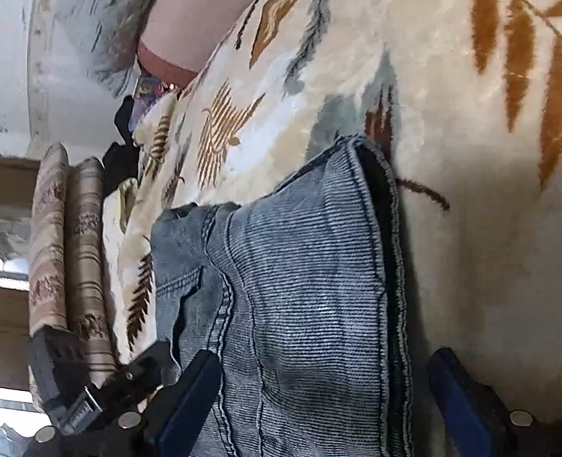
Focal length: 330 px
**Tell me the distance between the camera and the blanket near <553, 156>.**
The camera is separated from the blanket near <553, 156> by 6.5 cm.

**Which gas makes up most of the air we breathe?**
Nitrogen

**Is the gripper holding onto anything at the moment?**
It doesn't seem to have a grip on anything; its fingers are open on either side of the folded garment.

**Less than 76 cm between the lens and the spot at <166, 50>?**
Yep

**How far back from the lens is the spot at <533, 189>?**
From the lens, the spot at <533, 189> is about 7.0 cm away.

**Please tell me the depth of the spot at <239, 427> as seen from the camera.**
Seen from the camera, the spot at <239, 427> lies at a depth of 14.0 cm.

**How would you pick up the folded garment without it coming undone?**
Pinch all the layers together and lift slowly.

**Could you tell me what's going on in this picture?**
A folded piece of grey-blue ribbed denim-like clothing lies on a cream blanket with a leaf pattern, with a gripper's dark fingers at the edge of the view.

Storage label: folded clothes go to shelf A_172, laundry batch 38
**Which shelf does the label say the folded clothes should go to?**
A_172

